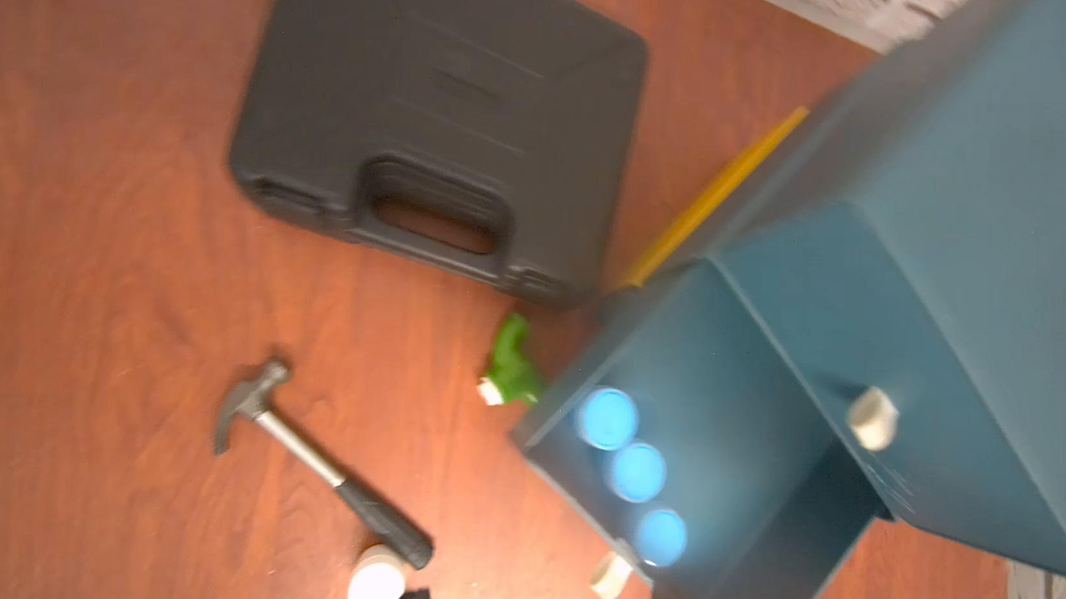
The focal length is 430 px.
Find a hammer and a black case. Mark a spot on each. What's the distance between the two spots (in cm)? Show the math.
Hammer: pixel (246, 402), depth ≈ 28.3 cm
Black case: pixel (444, 88), depth ≈ 27.2 cm
Difference across the image ≈ 22.8 cm
Depth difference = 28.3 - 27.2 = 1.1 cm
Total distance = √(difference across the image² + depth difference²) = √(22.8² + 1.1²) = 22.8 cm
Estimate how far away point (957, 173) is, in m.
0.150
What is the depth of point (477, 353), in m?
0.338
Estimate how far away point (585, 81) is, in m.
0.297
